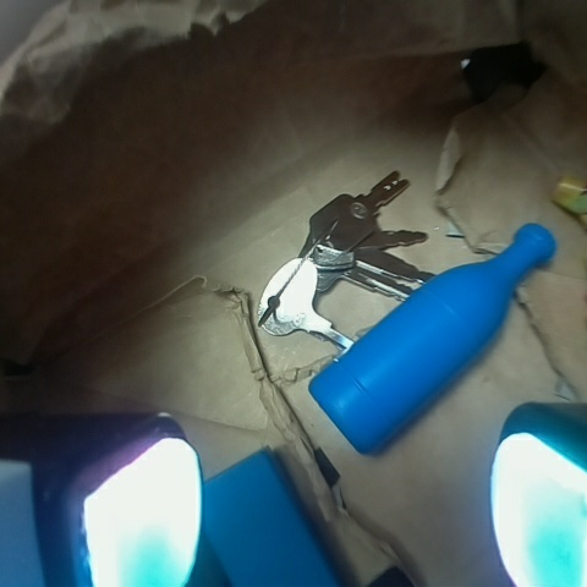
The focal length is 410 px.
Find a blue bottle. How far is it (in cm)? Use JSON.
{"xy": [394, 372], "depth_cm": 13.3}
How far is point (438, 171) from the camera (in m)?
0.164
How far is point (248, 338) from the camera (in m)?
0.163
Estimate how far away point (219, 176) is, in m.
0.169
